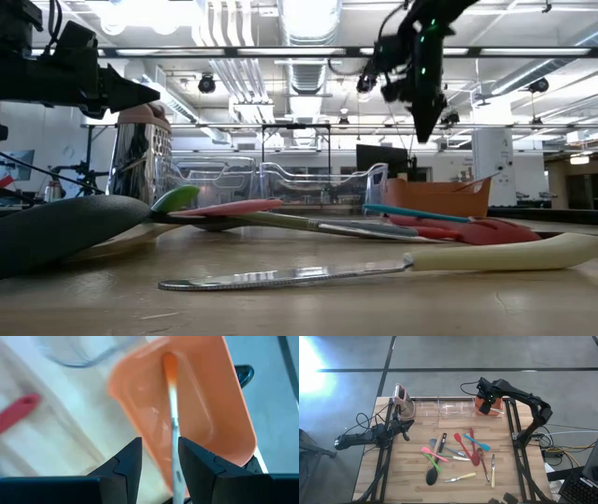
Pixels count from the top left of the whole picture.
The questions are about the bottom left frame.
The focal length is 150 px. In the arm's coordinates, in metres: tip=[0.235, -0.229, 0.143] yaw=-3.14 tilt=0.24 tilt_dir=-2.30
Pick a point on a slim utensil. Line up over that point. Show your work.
Slim utensil: at (173, 406)
Going straight down, the gripper lands at: (140, 414)
Error right in the image ~ 0.043 m
Error up in the image ~ 0.017 m
Image right, in the arm's axes = (cos(yaw), sin(yaw)) = (cos(-3.14), sin(-3.14)) = (-1.000, -0.002)
Image up, in the arm's axes = (-sin(yaw), cos(yaw)) = (0.002, -1.000)
Move = error right * image right + error up * image up = 0.043 * (-1.000, -0.002) + 0.017 * (0.002, -1.000) = (-0.043, -0.017) m
Goal = tip + move = (0.235, -0.229) + (-0.043, -0.017) = (0.192, -0.246) m
Distance to move = sqrt((-0.043)**2 + (-0.017)**2) = 0.046 m
Already lined up (within 0.02 m)? 0.046 >= 0.02, so no
